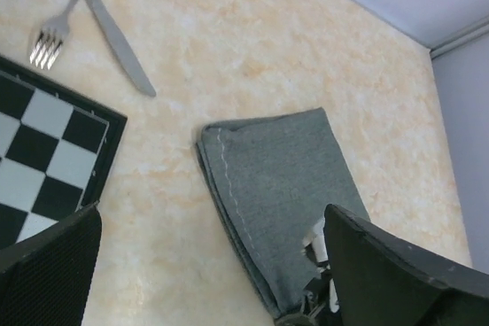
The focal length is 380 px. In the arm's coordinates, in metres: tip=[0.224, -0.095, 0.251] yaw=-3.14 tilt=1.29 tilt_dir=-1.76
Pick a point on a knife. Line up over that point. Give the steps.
Knife: pixel (113, 34)
Spot straight below the gripper: (64, 266)
Offset right in the picture ≈ 0.016 m
Offset up in the picture ≈ 0.251 m
Picture right, in the arm's axes = (cos(yaw), sin(yaw)) = (cos(-3.14), sin(-3.14)) = (-1.000, -0.002)
Picture up, in the arm's axes = (-sin(yaw), cos(yaw)) = (0.002, -1.000)
Move = offset right × picture right + offset up × picture up = 0.016 × (-1.000, -0.002) + 0.251 × (0.002, -1.000) = (-0.015, -0.251) m
Target = tip + move = (0.224, -0.095) + (-0.015, -0.251) = (0.209, -0.346) m
Distance to move = √((-0.015)² + (-0.251)²) = 0.251 m
Lined up before moving (within 0.02 m)? 0.251 ≥ 0.02, so no
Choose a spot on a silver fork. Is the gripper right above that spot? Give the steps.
Silver fork: pixel (56, 29)
Spot straight below the gripper: (64, 266)
Offset right in the picture ≈ -0.043 m
Offset up in the picture ≈ 0.230 m
Picture right, in the arm's axes = (cos(yaw), sin(yaw)) = (cos(-3.14), sin(-3.14)) = (-1.000, -0.002)
Picture up, in the arm's axes = (-sin(yaw), cos(yaw)) = (0.002, -1.000)
Move = offset right × picture right + offset up × picture up = -0.043 × (-1.000, -0.002) + 0.230 × (0.002, -1.000) = (0.043, -0.230) m
Target = tip + move = (0.224, -0.095) + (0.043, -0.230) = (0.267, -0.325) m
Distance to move = √(0.043² + (-0.230)²) = 0.234 m
Lined up (within 0.02 m)? 0.234 ≥ 0.02, so no
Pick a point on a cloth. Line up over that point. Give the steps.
Cloth: pixel (273, 164)
Spot straight below the gripper: (64, 266)
Offset right in the picture ≈ 0.246 m
Offset up in the picture ≈ 0.146 m
Picture right, in the arm's axes = (cos(yaw), sin(yaw)) = (cos(-3.14), sin(-3.14)) = (-1.000, -0.002)
Picture up, in the arm's axes = (-sin(yaw), cos(yaw)) = (0.002, -1.000)
Move = offset right × picture right + offset up × picture up = 0.246 × (-1.000, -0.002) + 0.146 × (0.002, -1.000) = (-0.246, -0.146) m
Target = tip + move = (0.224, -0.095) + (-0.246, -0.146) = (-0.022, -0.241) m
Distance to move = √((-0.246)² + (-0.146)²) = 0.286 m
Lined up before moving (within 0.02 m)? 0.286 ≥ 0.02, so no
